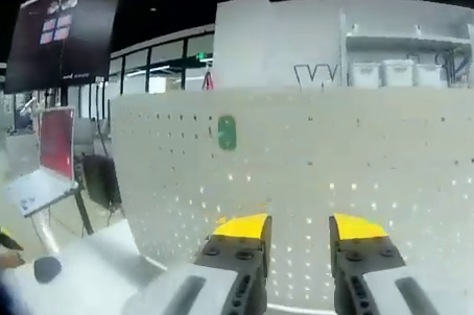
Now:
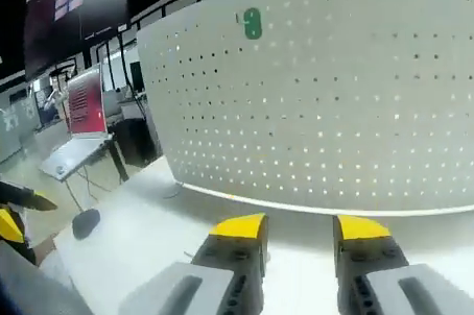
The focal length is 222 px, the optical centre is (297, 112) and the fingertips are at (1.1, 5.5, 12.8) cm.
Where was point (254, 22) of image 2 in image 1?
[228, 132]
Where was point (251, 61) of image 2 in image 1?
[223, 170]
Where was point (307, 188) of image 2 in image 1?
[287, 284]
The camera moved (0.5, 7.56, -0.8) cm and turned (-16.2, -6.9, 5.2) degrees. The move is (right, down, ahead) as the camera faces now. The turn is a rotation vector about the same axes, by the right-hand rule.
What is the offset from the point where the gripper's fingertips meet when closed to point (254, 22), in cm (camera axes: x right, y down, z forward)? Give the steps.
Match in image 1: (228, 132)
Lens distortion: too large to triangulate
Estimated depth ≈ 27.7 cm
Right of the camera ≈ -5.8 cm
Down from the camera ≈ -12.2 cm
Offset = (right, down, depth) - fingertips = (-5.8, -12.2, 27.7) - (1.1, 5.5, 12.8) = (-6.9, -17.7, 14.9) cm
Would the fingertips close on that exact spot? no
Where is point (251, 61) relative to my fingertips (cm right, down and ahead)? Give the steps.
Match in image 1: (223, 170)
Lens distortion: too large to triangulate
Estimated depth ≈ 29.8 cm
Right of the camera ≈ -6.4 cm
Down from the camera ≈ -7.2 cm
Offset = (right, down, depth) - fingertips = (-6.4, -7.2, 29.8) - (1.1, 5.5, 12.8) = (-7.5, -12.7, 17.0) cm
Would the fingertips close on that exact spot? no
